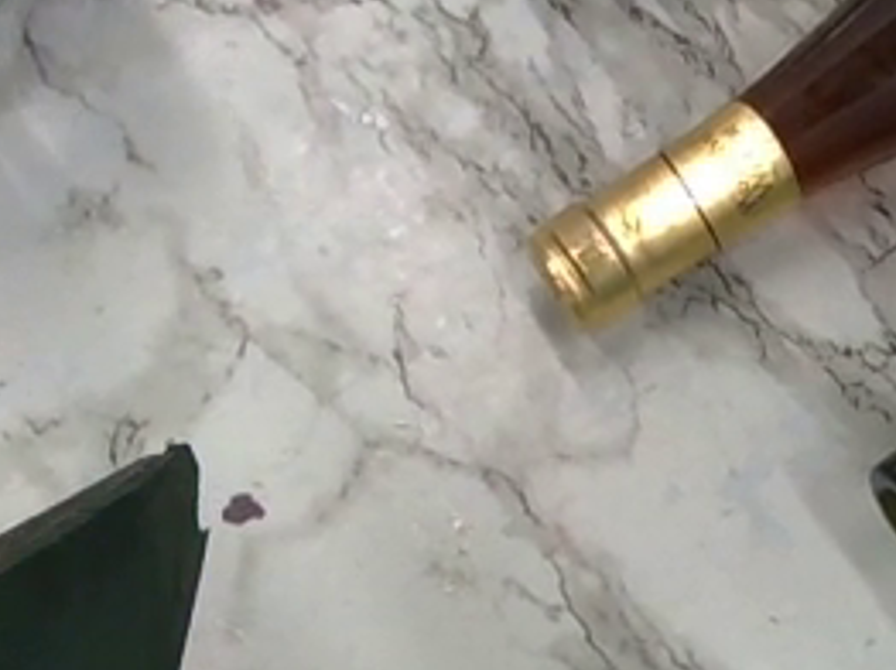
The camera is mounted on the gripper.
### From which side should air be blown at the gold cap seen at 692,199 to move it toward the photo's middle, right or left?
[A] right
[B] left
A

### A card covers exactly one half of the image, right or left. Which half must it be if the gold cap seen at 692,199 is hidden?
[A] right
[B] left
A

